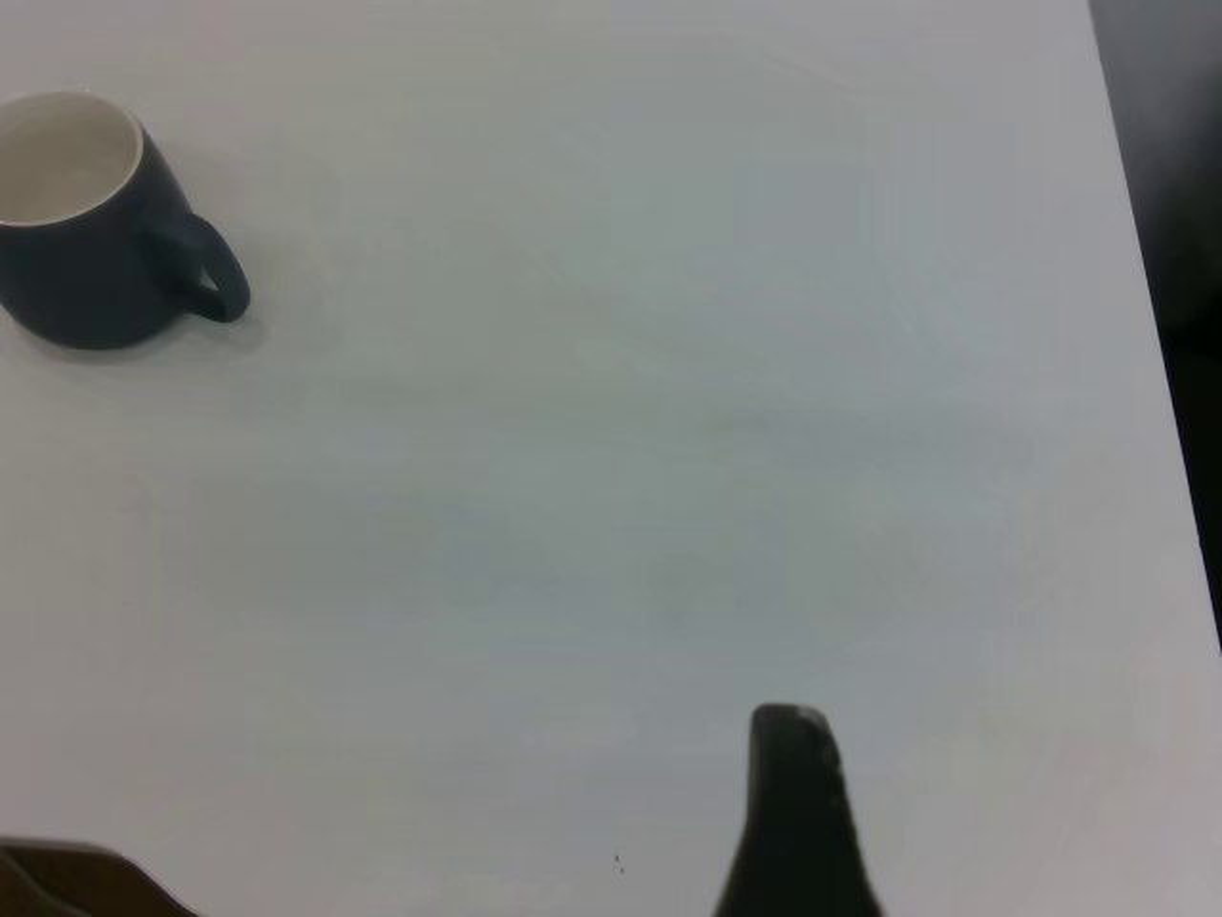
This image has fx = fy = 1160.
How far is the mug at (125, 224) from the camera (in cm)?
54.3
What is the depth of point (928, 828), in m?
0.46
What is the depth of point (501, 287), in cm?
58.1
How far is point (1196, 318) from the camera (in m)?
1.03
